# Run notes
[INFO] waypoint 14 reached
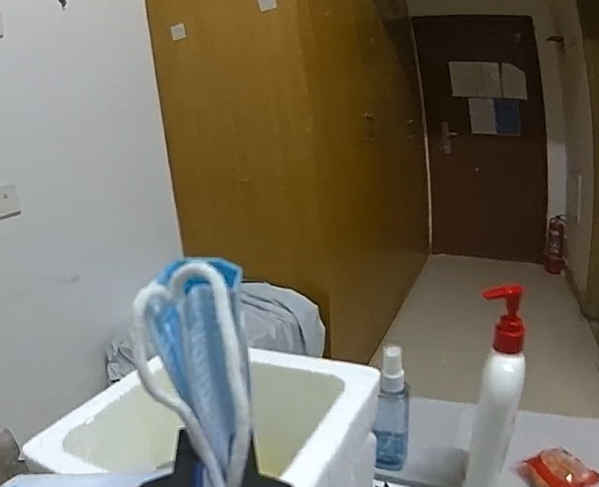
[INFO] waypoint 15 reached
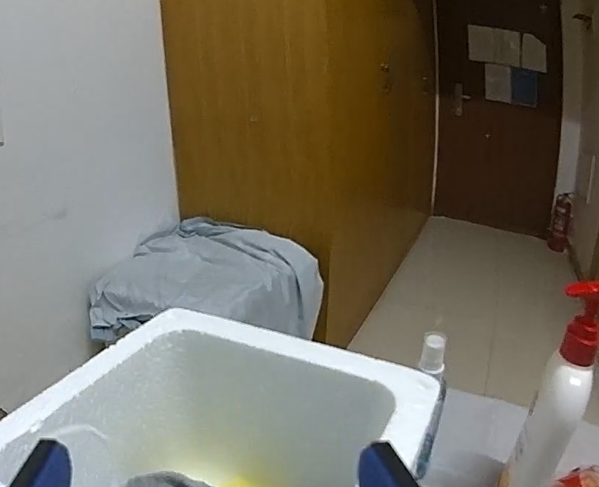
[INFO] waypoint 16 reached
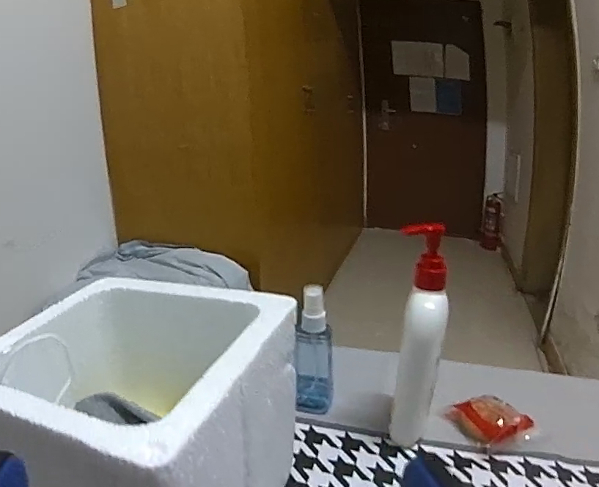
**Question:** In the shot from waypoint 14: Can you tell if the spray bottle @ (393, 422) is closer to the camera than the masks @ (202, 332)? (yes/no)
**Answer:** no

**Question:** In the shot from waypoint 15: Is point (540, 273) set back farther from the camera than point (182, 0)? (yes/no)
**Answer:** yes

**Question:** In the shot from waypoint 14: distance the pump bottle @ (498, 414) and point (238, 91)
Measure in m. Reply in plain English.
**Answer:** Going straight from the pump bottle @ (498, 414) to point (238, 91) covers 1.36m.

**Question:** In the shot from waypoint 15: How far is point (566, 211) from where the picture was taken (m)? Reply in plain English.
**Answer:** The distance between the camera and point (566, 211) comes out to 3.11m.

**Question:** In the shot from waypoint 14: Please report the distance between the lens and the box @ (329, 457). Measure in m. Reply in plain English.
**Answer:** The estimated depth of the box @ (329, 457) from the camera is 0.21m.

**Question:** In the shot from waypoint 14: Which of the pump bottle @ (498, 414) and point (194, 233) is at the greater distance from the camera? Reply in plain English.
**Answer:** Measured from the camera, the farther of the pump bottle @ (498, 414) and point (194, 233) is point (194, 233).

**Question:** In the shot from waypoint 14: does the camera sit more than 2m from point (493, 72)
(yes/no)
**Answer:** yes

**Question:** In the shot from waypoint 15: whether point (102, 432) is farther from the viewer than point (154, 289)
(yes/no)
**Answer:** no

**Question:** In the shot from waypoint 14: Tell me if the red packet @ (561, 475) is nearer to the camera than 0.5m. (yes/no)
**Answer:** yes

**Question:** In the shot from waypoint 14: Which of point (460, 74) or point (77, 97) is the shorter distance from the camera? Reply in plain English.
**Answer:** Point (460, 74) and point (77, 97) differ in depth, and the closer of them is point (77, 97).

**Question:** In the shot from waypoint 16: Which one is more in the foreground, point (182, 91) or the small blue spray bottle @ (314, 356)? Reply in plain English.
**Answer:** Of point (182, 91) and the small blue spray bottle @ (314, 356), the lower depth value goes to the small blue spray bottle @ (314, 356).

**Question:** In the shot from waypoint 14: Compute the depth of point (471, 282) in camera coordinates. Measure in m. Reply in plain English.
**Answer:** Point (471, 282) appears at a camera distance of 3.16m.

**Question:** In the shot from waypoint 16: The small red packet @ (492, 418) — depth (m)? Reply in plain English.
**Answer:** From where the picture was taken, the small red packet @ (492, 418) is about 0.38m away.

